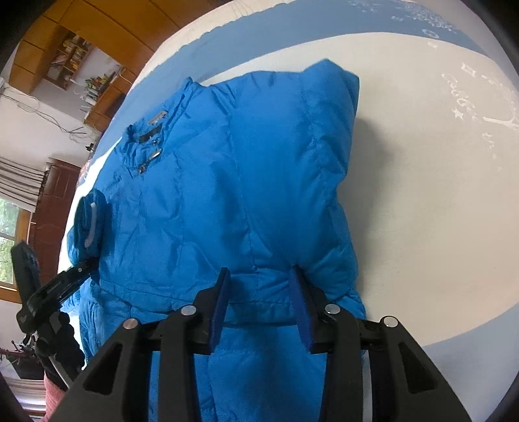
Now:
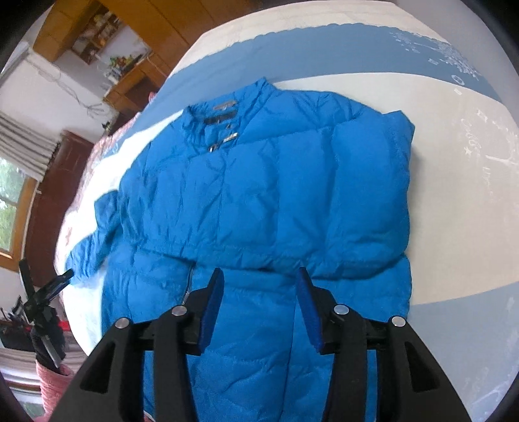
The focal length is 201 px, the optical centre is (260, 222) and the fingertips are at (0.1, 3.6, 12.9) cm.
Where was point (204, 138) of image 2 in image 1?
[135, 159]
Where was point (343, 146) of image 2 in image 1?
[250, 129]
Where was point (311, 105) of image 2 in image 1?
[230, 94]
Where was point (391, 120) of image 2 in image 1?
[308, 77]
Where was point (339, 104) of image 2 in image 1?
[256, 82]
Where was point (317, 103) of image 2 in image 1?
[236, 90]
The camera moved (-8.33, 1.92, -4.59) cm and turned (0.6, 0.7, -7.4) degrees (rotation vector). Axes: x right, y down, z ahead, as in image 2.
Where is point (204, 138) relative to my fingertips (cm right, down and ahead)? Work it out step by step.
Match in image 1: (135, 159)
Lens distortion: too large to triangulate
Depth by eye ≈ 28.5 cm
Right of the camera ≈ -8.9 cm
Down from the camera ≈ -13.2 cm
From the fingertips = (right, down, depth) − fingertips = (-8.9, -13.2, 28.5) − (0.1, 3.6, 12.9) = (-9.0, -16.8, 15.6) cm
Between the fingers? no
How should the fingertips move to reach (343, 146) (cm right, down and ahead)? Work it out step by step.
Match in image 1: (250, 129)
Lens distortion: too large to triangulate
Depth by eye ≈ 17.8 cm
Right of the camera ≈ 8.3 cm
Down from the camera ≈ -7.6 cm
From the fingertips = (right, down, depth) − fingertips = (8.3, -7.6, 17.8) − (0.1, 3.6, 12.9) = (8.2, -11.2, 4.9) cm
Between the fingers? no
